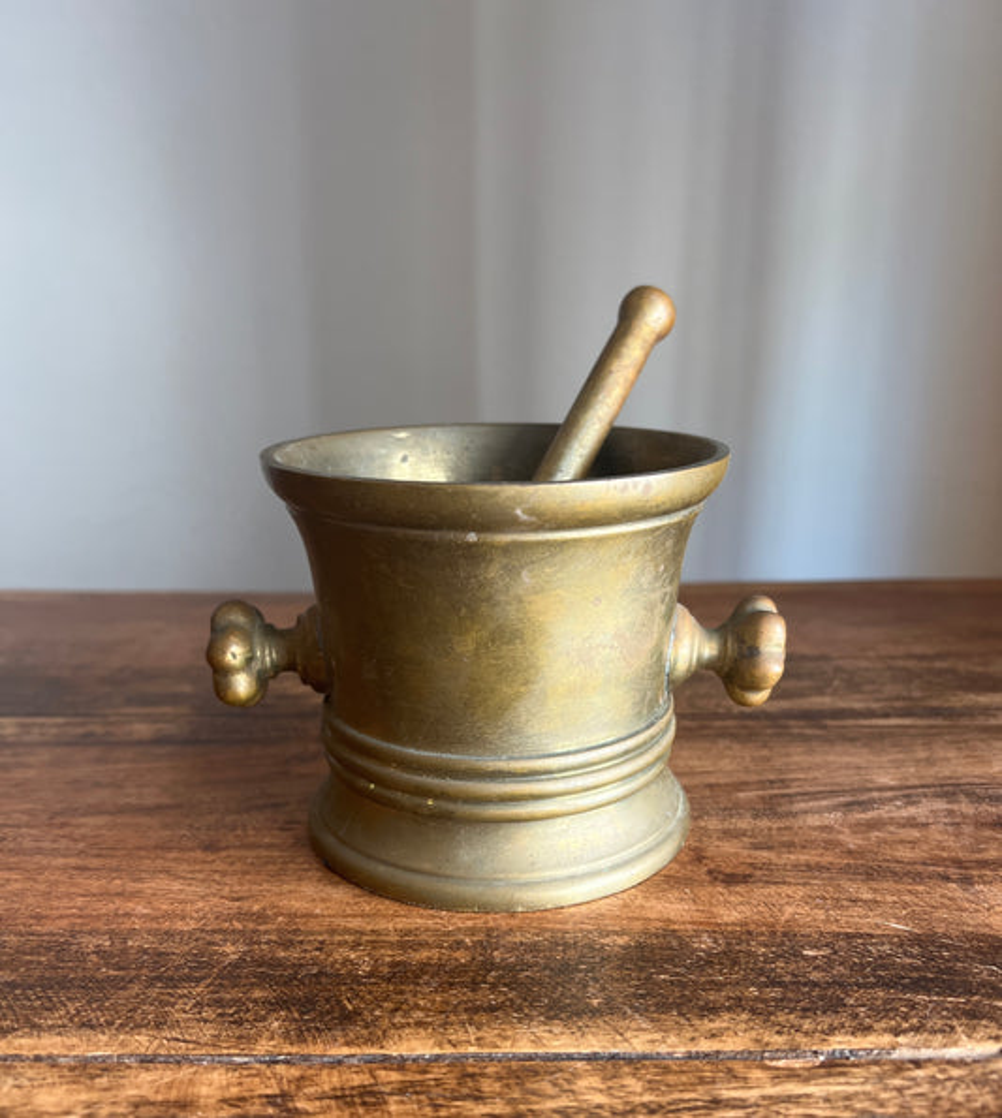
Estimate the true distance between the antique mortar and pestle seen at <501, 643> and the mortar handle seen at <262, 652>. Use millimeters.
Approximately 77mm.

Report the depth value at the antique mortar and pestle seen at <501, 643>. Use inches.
Approximately 15.7in.

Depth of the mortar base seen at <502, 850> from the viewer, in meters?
Approximately 0.414m.

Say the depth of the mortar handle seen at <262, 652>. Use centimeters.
Approximately 43.8cm.

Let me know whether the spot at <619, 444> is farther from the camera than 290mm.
Yes.

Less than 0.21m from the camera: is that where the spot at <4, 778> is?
No.

